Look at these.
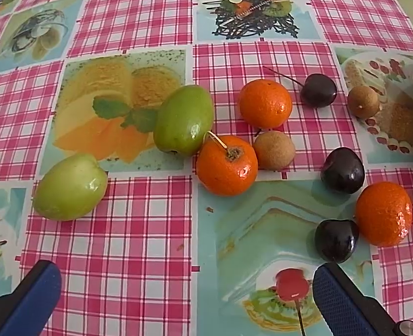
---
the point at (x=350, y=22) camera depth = 261 millimetres.
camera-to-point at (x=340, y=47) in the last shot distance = 244 millimetres.
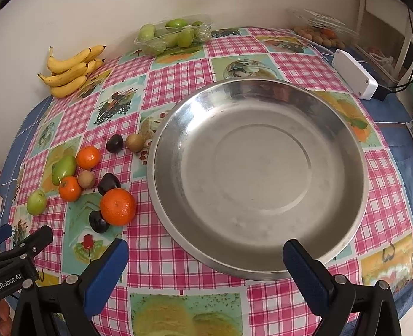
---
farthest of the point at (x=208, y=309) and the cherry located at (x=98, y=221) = The cherry located at (x=98, y=221).
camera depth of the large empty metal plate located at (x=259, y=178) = 187 millimetres.
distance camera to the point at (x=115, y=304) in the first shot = 168 millimetres.
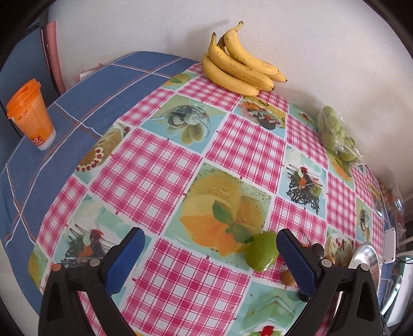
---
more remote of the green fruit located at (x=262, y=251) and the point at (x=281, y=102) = The point at (x=281, y=102).
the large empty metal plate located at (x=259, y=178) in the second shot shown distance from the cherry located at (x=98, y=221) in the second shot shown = 186 millimetres.
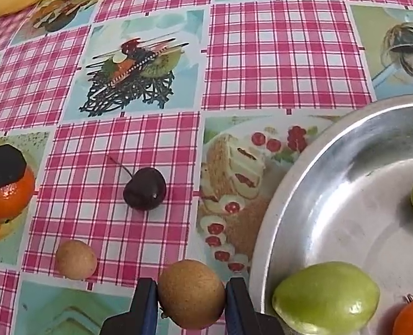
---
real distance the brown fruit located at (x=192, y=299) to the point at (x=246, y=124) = 146 millimetres.
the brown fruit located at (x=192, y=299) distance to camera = 107 millimetres.
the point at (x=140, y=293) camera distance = 104 millimetres.
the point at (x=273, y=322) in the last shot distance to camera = 92 millimetres.
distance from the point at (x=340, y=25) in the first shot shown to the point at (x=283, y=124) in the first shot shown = 143 millimetres.
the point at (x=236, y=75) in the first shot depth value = 235 millimetres.
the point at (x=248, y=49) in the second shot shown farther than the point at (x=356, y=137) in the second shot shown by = 164 millimetres.
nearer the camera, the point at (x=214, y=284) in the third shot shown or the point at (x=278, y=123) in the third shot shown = The point at (x=214, y=284) in the third shot shown.
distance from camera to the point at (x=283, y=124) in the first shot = 216 millimetres.
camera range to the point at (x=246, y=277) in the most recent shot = 185 millimetres.
